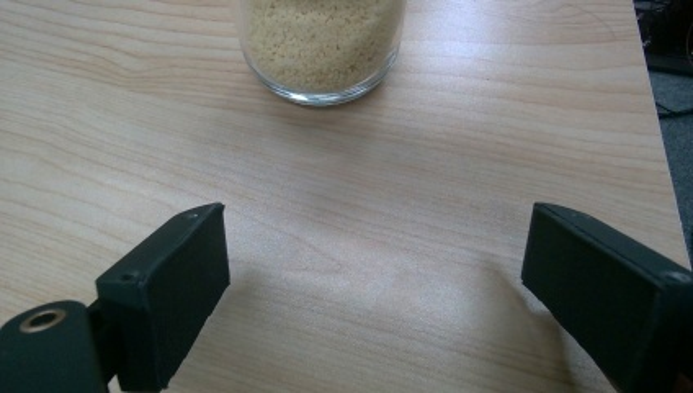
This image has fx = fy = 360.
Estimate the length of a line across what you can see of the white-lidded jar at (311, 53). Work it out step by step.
Actual span ≈ 5.4 cm
Endpoints: (244, 53), (396, 53)
Span in the image = 396 − 244 = 152 px
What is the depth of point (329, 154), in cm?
12.7
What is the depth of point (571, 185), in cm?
12.0
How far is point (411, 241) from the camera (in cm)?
11.1
